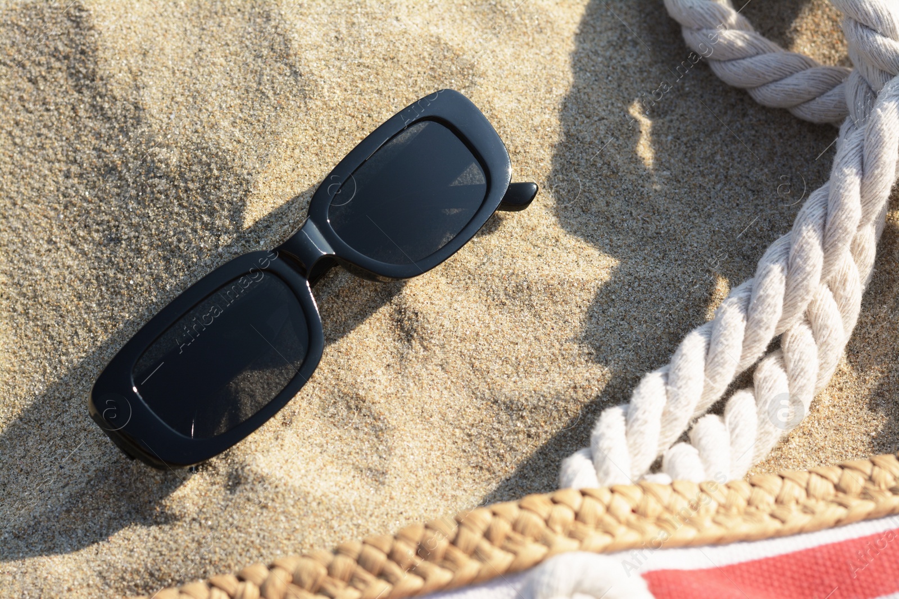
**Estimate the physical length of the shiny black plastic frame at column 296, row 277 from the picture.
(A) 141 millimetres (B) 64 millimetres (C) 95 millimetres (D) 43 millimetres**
A

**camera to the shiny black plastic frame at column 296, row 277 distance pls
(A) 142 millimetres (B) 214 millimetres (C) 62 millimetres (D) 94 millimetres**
B

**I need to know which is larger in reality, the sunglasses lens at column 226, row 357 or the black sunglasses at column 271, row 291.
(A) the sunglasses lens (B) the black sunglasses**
B

